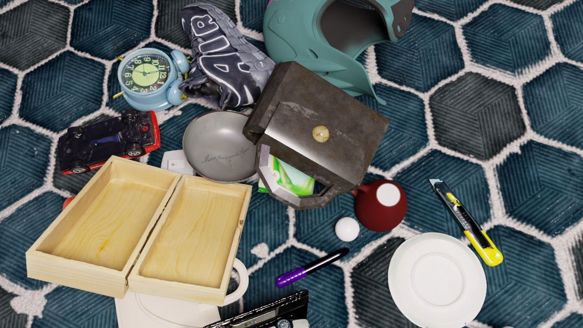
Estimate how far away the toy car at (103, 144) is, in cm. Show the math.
Edge pixels: (57, 155), (158, 126)
Actual size ~ 18.9 cm
Apparent size = sqrt((158 - 57)**2 + (155 - 126)**2) = 105 px
Focal length ~ 420 px
Distance = focal length * actual size / apparent size = 420 * 18.9 / 105 = 75.6 cm
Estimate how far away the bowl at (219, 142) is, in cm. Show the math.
Edge pixels: (182, 146), (256, 147)
Actual size ~ 12.8 cm
Apparent size = sqrt((256 - 182)**2 + (147 - 146)**2) = 74 px
Distance = focal length * actual size / apparent size = 420 * 12.8 / 74 = 72.6 cm
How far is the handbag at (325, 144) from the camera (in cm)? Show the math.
Edge pixels: (252, 111), (365, 174)
Actual size ~ 19.6 cm
Apparent size = sqrt((365 - 252)**2 + (174 - 111)**2) = 129 px
Distance = focal length * actual size / apparent size = 420 * 19.6 / 129 = 63.8 cm
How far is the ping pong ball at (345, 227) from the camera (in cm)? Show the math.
Edge pixels: (334, 229), (359, 229)
Actual size ~ 4.2 cm
Apparent size = 359 - 334 = 25 px
Distance = focal length * actual size / apparent size = 420 * 4.2 / 25 = 70.6 cm
